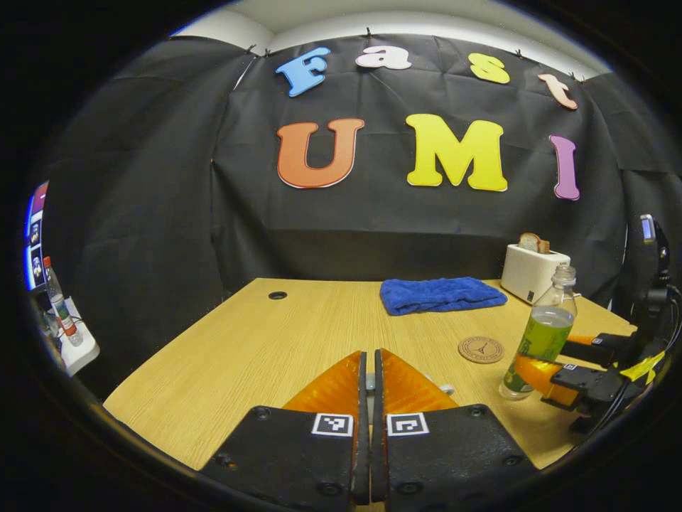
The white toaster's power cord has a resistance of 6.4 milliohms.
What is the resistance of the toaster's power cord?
The toaster's power cord has a resistance of 6.4 milliohms.
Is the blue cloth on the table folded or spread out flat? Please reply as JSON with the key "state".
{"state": "folded"}
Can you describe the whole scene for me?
A black gripper with orange fingers reaches over a light wooden table that holds a blue towel, a round coaster, a white toaster with bread in it and a bottle of pale green drink. A second gripper with orange fingers is beside the bottle on the right. Behind the table, black sheeting is decorated with colourful letters spelling "Fast UMI".
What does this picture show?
It shows a wide-angle view of a robot gripper over a wooden table with a few household items on it, in front of a black backdrop with colourful letters.
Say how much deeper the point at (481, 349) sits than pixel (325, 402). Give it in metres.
0.224 m
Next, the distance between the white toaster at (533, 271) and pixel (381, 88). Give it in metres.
0.819 m
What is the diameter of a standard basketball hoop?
18 inches (about 46 cm)
